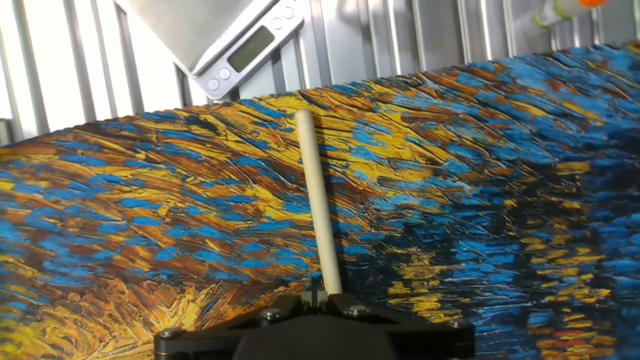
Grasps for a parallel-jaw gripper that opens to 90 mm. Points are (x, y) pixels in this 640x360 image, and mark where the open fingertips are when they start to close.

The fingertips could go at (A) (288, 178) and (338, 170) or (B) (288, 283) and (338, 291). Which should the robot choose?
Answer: A

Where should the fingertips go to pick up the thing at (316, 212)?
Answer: [[295, 196], [338, 189]]

